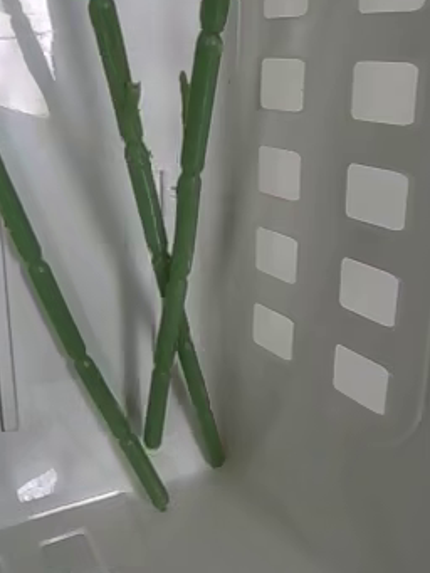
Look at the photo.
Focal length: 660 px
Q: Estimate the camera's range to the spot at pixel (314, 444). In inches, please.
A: Close to 7.6 inches.
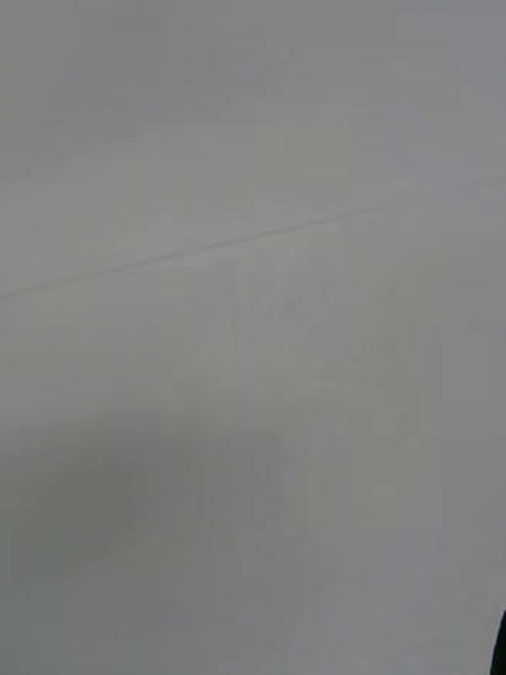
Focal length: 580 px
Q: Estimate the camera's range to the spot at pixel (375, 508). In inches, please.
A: Close to 13.3 inches.
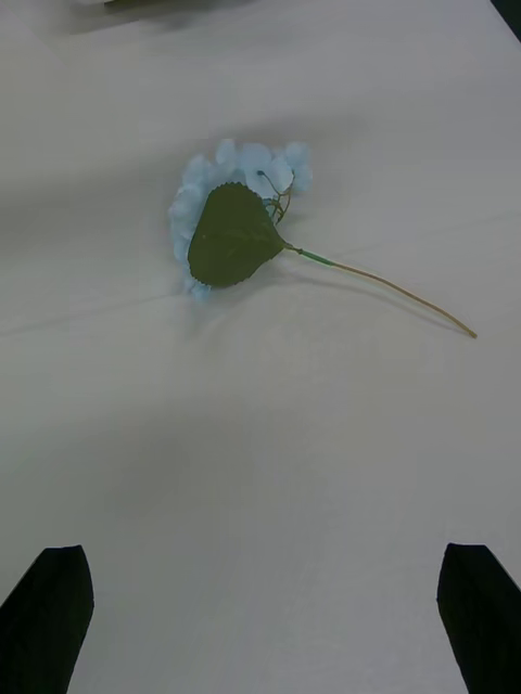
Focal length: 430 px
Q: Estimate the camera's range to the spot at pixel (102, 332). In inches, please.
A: Close to 15.7 inches.
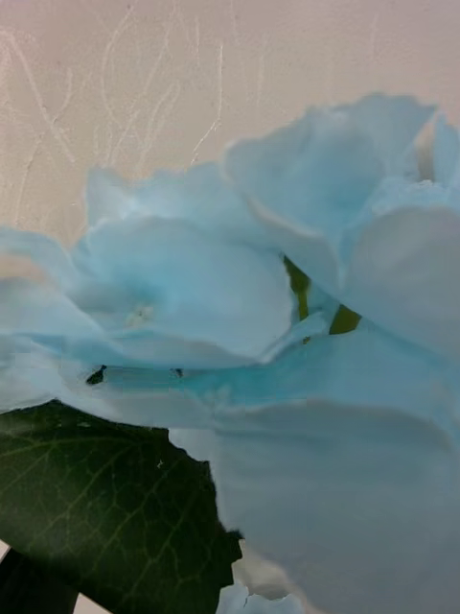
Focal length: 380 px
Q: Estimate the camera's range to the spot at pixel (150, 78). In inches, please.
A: Close to 3.4 inches.
